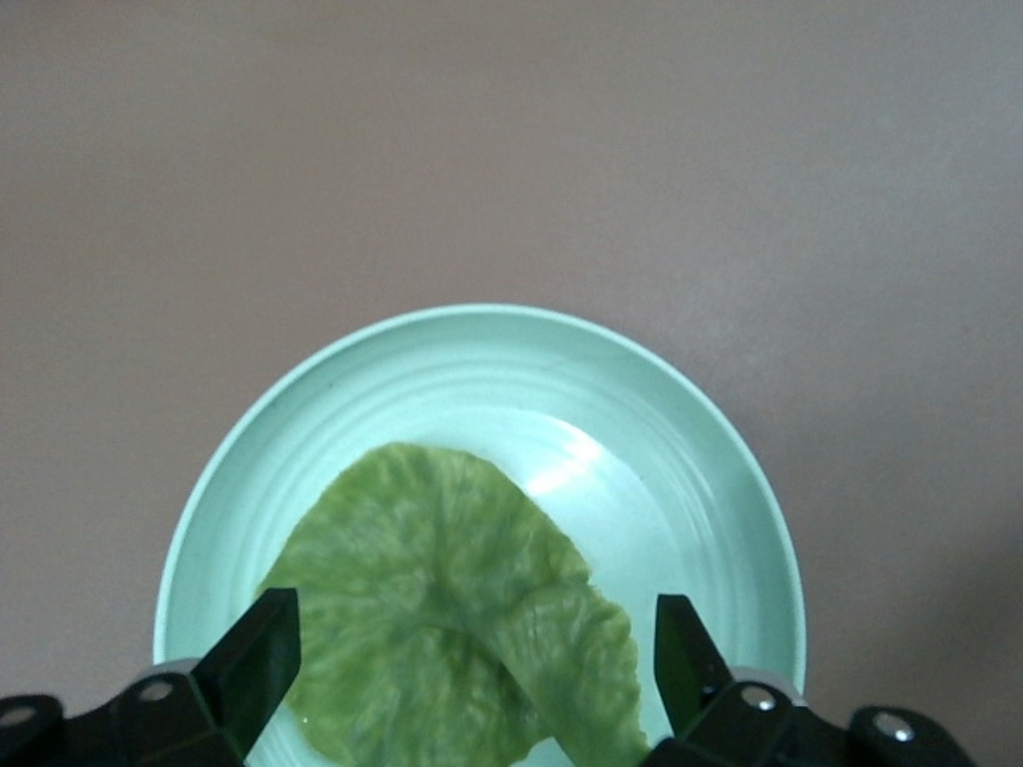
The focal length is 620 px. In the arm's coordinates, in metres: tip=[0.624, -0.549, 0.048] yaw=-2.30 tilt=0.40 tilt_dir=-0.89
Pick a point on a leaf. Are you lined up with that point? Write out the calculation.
Leaf: at (449, 614)
Where the gripper would land: (477, 619)
Error right in the image ≈ -0.009 m
Error up in the image ≈ 0.001 m
Image right, in the arm's axes = (cos(yaw), sin(yaw)) = (cos(-2.30), sin(-2.30)) = (-0.666, -0.746)
Image up, in the arm's axes = (-sin(yaw), cos(yaw)) = (0.746, -0.666)
Move = error right * image right + error up * image up = -0.009 * (-0.666, -0.746) + 0.001 * (0.746, -0.666) = (0.007, 0.006) m
Goal = tip + move = (0.624, -0.549) + (0.007, 0.006) = (0.631, -0.543) m
Length of the move = sqrt(0.007^2 + 0.006^2) = 0.009 m
Lined up (within 0.02 m)? 0.009 < 0.02, so yes
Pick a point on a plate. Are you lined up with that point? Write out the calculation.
Plate: at (481, 376)
Where the gripper would land: (477, 619)
Error right in the image ≈ 0.002 m
Error up in the image ≈ 0.083 m
Image right, in the arm's axes = (cos(yaw), sin(yaw)) = (cos(-2.30), sin(-2.30)) = (-0.666, -0.746)
Image up, in the arm's axes = (-sin(yaw), cos(yaw)) = (0.746, -0.666)
Move = error right * image right + error up * image up = 0.002 * (-0.666, -0.746) + 0.083 * (0.746, -0.666) = (0.061, -0.057) m
Goal = tip + move = (0.624, -0.549) + (0.061, -0.057) = (0.685, -0.606) m
Length of the move = sqrt(0.061^2 + (-0.057)^2) = 0.083 m
Lined up (within 0.02 m)? 0.083 >= 0.02, so no
